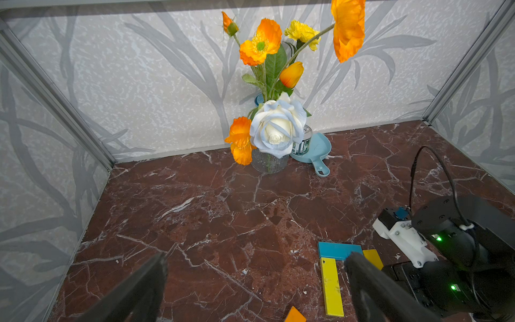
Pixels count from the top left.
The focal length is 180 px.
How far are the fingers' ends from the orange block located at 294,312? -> From the fingertips, the distance to the orange block located at 294,312 comes to 0.31 meters.
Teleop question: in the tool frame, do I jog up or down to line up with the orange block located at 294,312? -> To aim directly at the orange block located at 294,312, the end effector must shift, in its own frame, down.
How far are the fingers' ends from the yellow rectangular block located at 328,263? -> From the fingertips, the distance to the yellow rectangular block located at 328,263 comes to 0.35 meters.
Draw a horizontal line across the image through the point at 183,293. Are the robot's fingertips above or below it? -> In the image, the robot's fingertips are above the point at 183,293.
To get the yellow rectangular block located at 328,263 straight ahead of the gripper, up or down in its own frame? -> In the tool frame, pointing straight at the yellow rectangular block located at 328,263 requires the gripper to move down.
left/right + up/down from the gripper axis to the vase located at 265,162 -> To line the gripper up with the vase located at 265,162 in its own frame, it should move 0.03 meters to the right and 0.16 meters down.
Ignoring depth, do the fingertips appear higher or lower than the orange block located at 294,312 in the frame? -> The fingertips are higher in the frame.
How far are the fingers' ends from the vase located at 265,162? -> From the fingertips, the distance to the vase located at 265,162 comes to 0.43 meters.
